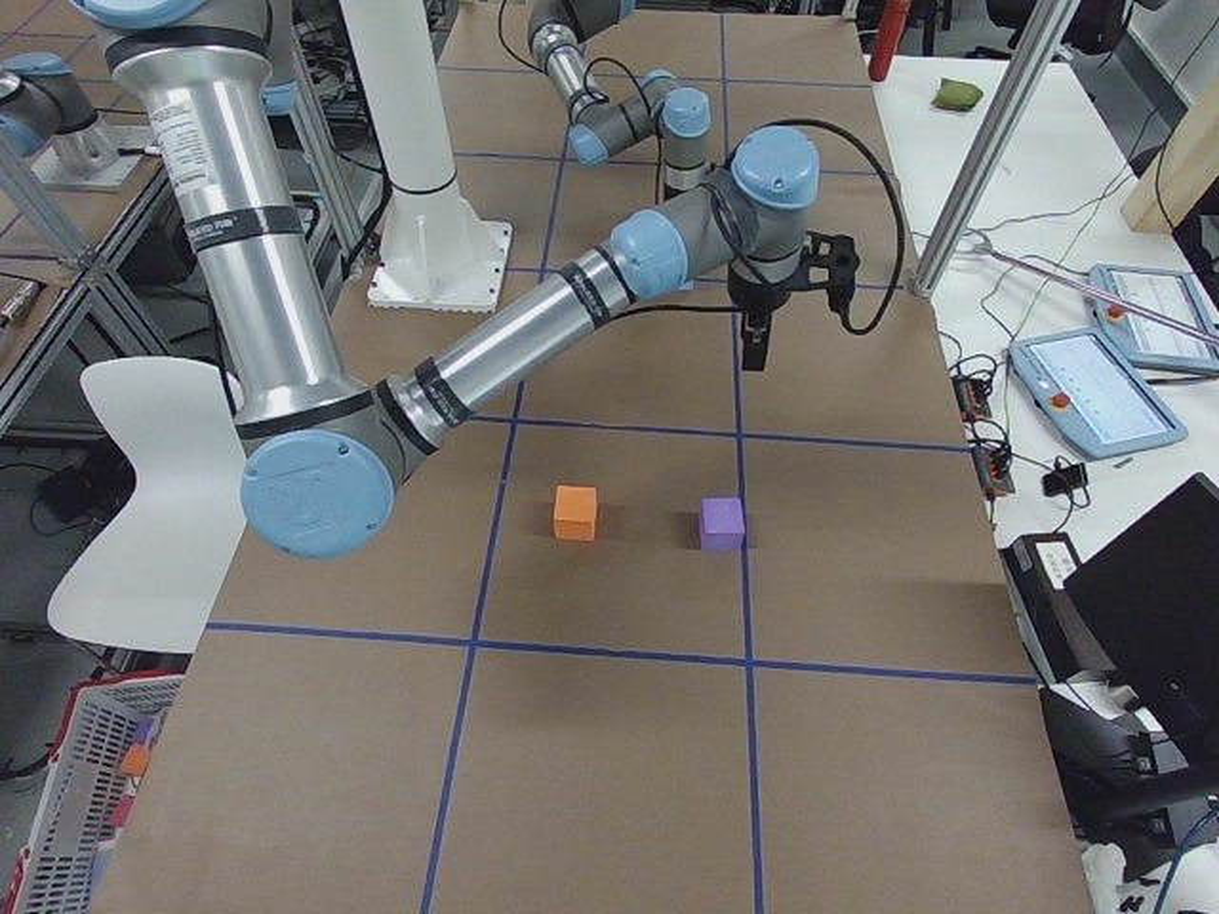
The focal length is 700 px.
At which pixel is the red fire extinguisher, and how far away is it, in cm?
(890, 27), 200.5 cm
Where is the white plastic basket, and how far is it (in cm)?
(113, 722), 166.7 cm
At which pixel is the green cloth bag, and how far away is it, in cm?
(953, 94), 201.8 cm
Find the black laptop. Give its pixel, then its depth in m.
(1149, 598), 0.869 m
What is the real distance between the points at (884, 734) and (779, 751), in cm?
14.4
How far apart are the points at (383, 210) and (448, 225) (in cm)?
14.2
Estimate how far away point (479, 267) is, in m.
1.45
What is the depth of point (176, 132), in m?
0.54
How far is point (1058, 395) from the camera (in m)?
1.36
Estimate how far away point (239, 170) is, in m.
0.55
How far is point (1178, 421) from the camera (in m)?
1.36
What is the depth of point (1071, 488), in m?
1.25
